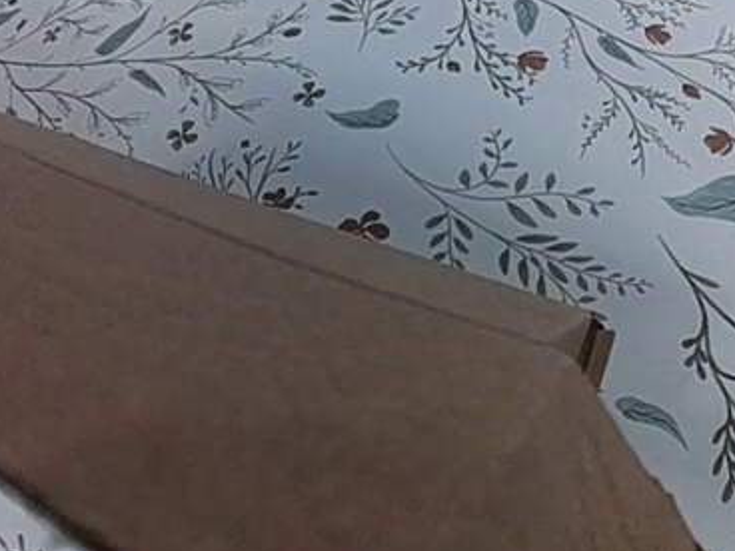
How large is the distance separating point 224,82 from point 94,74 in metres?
0.075

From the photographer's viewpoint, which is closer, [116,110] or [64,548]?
[64,548]

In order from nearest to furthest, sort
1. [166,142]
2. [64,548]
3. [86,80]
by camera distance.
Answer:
[64,548], [166,142], [86,80]

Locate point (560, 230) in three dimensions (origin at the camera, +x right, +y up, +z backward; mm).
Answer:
(62, 14, -214)

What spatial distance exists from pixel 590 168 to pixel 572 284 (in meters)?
0.044

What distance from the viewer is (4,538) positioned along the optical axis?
21.0 cm

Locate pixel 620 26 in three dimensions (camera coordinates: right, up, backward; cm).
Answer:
(9.9, 9.9, -24.5)

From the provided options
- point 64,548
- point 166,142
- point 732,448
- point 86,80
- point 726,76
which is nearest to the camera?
point 732,448

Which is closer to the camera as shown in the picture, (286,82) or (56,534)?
(56,534)

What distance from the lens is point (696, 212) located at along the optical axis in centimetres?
20.6

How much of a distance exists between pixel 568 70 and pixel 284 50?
0.118m

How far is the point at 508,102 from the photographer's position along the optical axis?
0.787 feet

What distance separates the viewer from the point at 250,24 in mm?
288

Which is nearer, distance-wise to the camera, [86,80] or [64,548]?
[64,548]

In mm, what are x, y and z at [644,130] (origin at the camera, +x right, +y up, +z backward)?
(97, 51, -223)

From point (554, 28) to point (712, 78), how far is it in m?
0.066

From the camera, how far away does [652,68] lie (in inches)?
9.20

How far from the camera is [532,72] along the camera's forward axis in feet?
0.800

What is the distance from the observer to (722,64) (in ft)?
0.748

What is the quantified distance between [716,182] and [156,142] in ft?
0.707

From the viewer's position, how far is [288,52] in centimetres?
27.5

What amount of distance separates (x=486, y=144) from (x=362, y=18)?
0.285 feet

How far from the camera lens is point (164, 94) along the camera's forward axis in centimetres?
28.1
